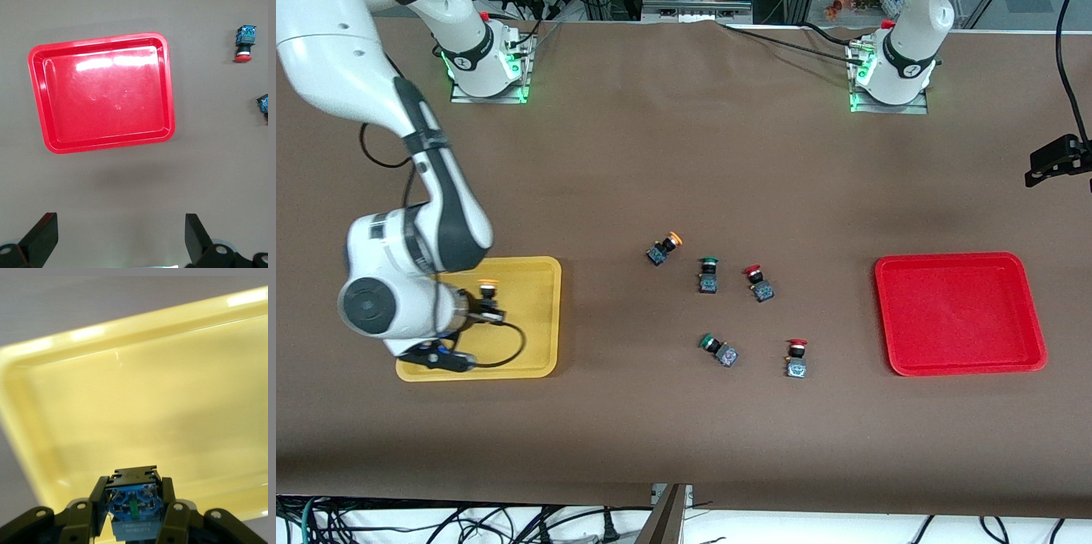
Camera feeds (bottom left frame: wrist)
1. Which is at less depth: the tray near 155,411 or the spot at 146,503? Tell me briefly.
The spot at 146,503.
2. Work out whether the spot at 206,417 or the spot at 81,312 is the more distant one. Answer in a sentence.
It would be the spot at 206,417.
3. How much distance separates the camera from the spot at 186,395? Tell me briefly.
24.1 cm or so.
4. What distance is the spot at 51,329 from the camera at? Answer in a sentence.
Its depth is about 22.2 cm.
